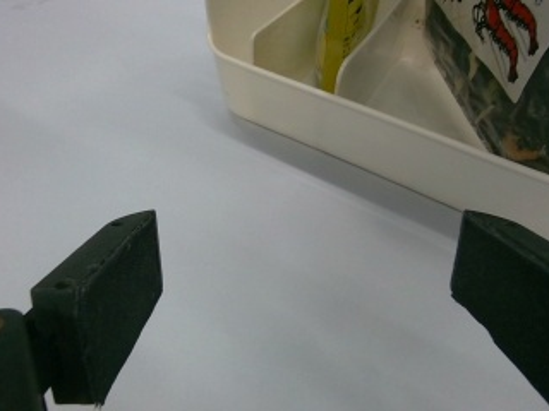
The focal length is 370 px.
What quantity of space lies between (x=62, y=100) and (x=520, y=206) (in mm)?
288

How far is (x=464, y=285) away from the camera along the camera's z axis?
0.091 meters

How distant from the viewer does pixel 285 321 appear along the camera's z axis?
0.167 m

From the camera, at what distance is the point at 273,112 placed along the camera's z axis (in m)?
0.216

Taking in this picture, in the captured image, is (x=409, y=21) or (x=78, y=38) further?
(x=78, y=38)

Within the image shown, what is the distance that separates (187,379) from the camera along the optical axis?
0.499 ft

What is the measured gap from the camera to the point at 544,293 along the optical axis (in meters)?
0.069

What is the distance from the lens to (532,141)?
0.160 m

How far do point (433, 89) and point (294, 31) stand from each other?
11.2 cm

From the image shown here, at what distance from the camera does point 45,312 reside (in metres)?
0.062

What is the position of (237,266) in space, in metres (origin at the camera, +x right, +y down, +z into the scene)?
(-0.018, 0.030, 0.184)

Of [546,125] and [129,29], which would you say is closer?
[546,125]

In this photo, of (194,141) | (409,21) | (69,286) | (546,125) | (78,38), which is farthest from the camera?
(78,38)

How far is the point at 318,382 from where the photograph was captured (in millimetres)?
152

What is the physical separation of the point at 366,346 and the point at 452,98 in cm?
18.9

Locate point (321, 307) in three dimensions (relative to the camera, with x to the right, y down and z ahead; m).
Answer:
(0.022, 0.047, 0.172)

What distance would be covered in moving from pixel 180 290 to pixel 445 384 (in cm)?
12.2

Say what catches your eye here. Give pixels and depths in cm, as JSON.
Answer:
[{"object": "cream tray", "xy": [392, 142], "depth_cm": 18.5}, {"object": "printed pouch", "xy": [530, 77], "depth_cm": 14.7}, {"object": "yellow tube", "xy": [347, 33], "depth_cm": 18.3}]
